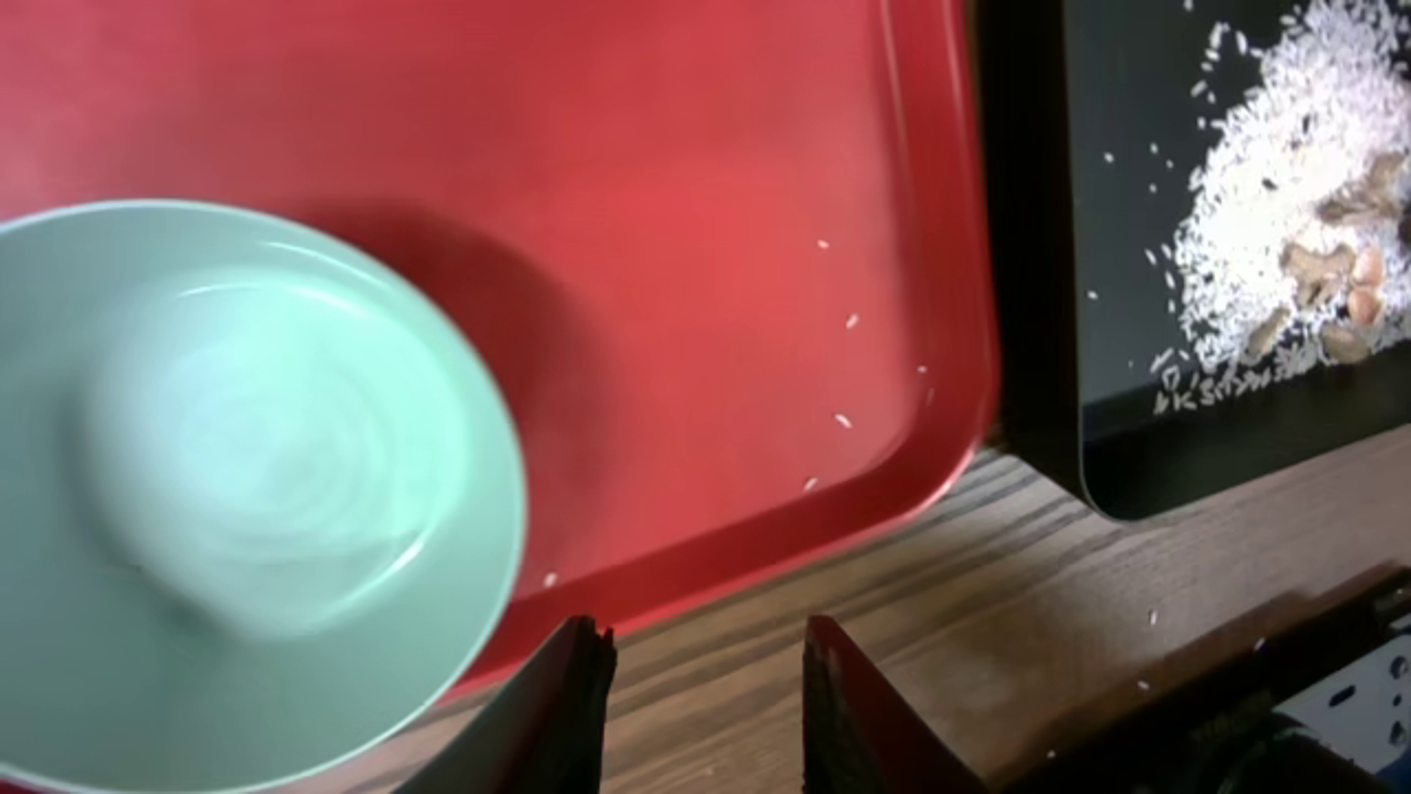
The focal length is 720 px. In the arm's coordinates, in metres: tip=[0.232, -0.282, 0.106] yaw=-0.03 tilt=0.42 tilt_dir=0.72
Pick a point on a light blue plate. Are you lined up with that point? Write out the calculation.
Light blue plate: pixel (155, 704)
Going straight down, the gripper lands at: (577, 449)
Error right in the image: about -0.100 m
Error up in the image: about -0.049 m
Image right, in the arm's axes = (cos(yaw), sin(yaw)) = (cos(-0.03), sin(-0.03)) = (1.000, -0.030)
Image up, in the arm's axes = (-sin(yaw), cos(yaw)) = (0.030, 1.000)
Move = error right * image right + error up * image up = -0.100 * (1.000, -0.030) + (-0.049) * (0.030, 1.000) = (-0.101, -0.046) m
New position = tip + move = (0.232, -0.282) + (-0.101, -0.046) = (0.131, -0.328) m
Distance to move = sqrt((-0.101)^2 + (-0.046)^2) = 0.111 m
Lined up (within 0.02 m)? 0.111 >= 0.02, so no
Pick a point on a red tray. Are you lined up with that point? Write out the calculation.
Red tray: pixel (664, 179)
Going straight down, the gripper lands at: (577, 449)
Error right in the image: about 0.025 m
Error up in the image: about 0.074 m
Image right, in the arm's axes = (cos(yaw), sin(yaw)) = (cos(-0.03), sin(-0.03)) = (1.000, -0.030)
Image up, in the arm's axes = (-sin(yaw), cos(yaw)) = (0.030, 1.000)
Move = error right * image right + error up * image up = 0.025 * (1.000, -0.030) + 0.074 * (0.030, 1.000) = (0.027, 0.073) m
New position = tip + move = (0.232, -0.282) + (0.027, 0.073) = (0.259, -0.209) m
Distance to move = sqrt(0.027^2 + 0.073^2) = 0.078 m
Lined up (within 0.02 m)? 0.078 >= 0.02, so no
